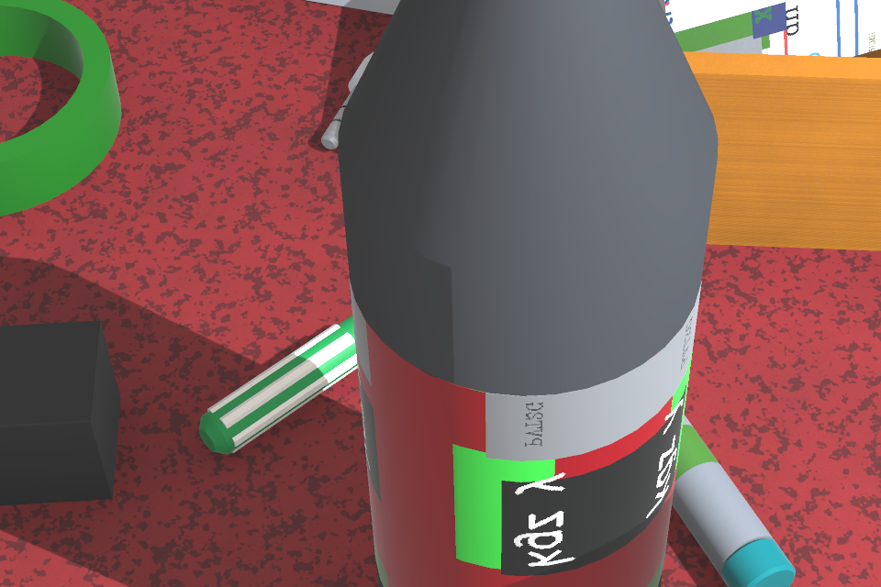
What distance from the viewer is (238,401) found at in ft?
1.715

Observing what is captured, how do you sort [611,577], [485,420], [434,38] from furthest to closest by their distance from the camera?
1. [611,577]
2. [485,420]
3. [434,38]

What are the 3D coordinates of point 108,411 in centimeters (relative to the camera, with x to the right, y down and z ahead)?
(-9.9, 3.5, 52.0)

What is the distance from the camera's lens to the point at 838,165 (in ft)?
1.802

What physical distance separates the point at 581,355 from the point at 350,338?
203 millimetres

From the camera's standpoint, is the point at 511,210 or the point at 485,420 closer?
the point at 511,210

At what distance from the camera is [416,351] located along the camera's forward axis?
352 millimetres

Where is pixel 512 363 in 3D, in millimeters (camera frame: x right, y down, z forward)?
(14, 14, 343)

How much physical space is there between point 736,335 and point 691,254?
216mm

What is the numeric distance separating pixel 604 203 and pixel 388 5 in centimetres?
35.6

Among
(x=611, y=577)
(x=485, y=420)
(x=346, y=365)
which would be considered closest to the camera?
(x=485, y=420)

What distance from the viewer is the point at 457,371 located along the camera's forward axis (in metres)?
0.349

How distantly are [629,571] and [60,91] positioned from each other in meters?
0.322

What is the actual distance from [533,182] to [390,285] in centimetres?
4.3

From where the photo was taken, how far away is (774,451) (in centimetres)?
52.4

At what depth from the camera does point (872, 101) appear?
0.528 metres

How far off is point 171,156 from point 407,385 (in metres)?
0.275

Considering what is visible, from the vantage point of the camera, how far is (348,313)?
0.564m

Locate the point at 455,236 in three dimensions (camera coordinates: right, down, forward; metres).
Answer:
(0.003, -0.011, 0.323)

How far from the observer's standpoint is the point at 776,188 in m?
0.559

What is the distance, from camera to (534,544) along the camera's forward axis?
0.390 m

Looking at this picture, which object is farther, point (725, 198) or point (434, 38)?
point (725, 198)
